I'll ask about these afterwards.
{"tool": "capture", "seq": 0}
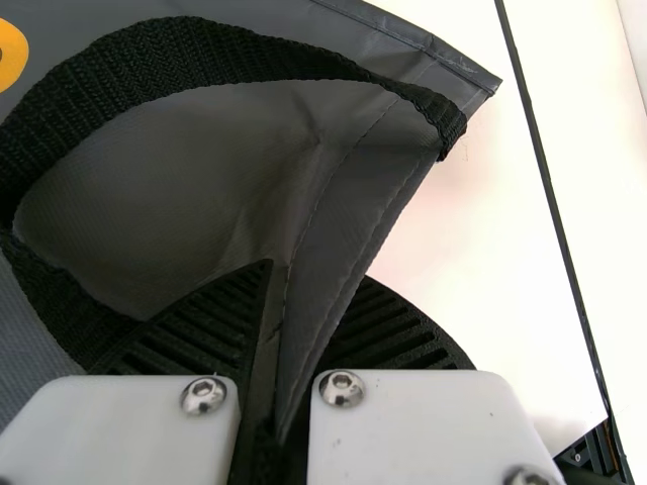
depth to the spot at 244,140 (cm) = 23.1
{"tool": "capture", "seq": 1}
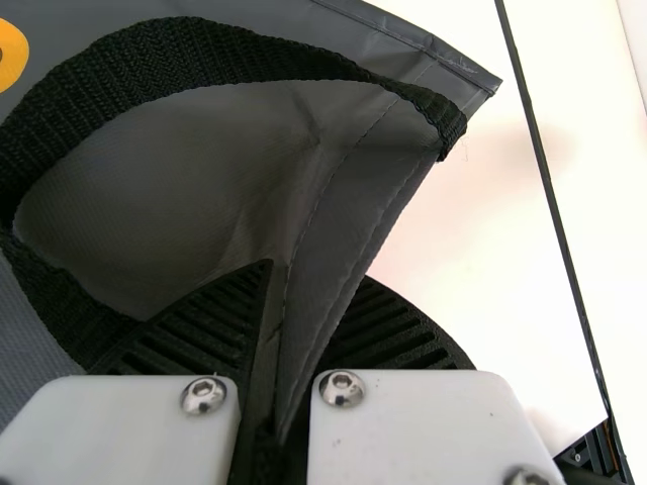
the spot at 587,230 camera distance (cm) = 51.5
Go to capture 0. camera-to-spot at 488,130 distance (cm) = 45.1
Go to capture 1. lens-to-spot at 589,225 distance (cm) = 51.9
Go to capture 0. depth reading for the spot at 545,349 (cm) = 44.6
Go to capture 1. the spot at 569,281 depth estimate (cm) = 48.3
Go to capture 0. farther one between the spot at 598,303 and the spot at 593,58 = spot at 593,58
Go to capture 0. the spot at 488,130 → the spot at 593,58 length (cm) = 29.1
